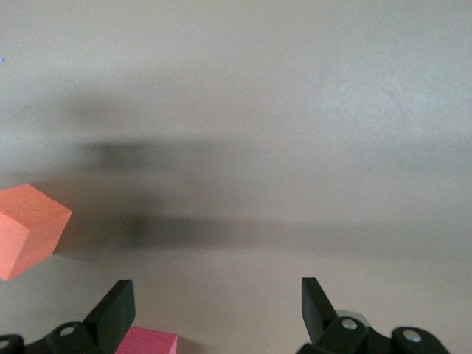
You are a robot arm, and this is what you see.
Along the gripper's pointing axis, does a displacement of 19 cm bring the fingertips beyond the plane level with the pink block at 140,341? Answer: Yes
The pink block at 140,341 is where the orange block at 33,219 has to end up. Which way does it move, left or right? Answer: Right
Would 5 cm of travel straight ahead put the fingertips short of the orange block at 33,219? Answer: Yes
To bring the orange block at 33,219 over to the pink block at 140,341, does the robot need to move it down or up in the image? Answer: Down
